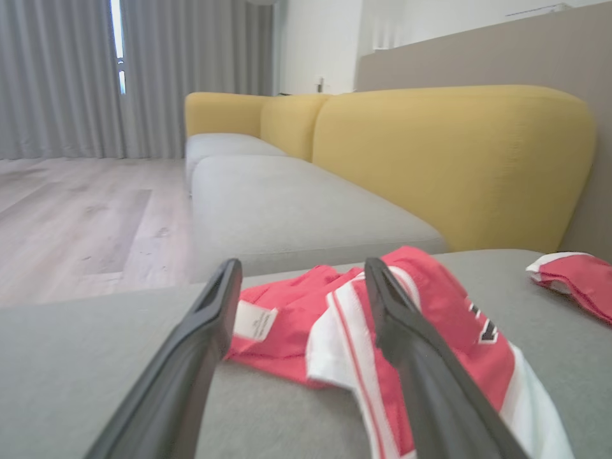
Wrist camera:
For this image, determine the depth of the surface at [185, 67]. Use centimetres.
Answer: around 316.7 cm
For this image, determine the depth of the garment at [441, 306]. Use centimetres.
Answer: around 22.8 cm
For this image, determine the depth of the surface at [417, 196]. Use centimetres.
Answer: around 89.7 cm
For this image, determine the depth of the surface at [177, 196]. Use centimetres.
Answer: around 204.2 cm
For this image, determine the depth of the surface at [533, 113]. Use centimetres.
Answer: around 64.9 cm
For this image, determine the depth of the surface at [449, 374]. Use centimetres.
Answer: around 6.2 cm
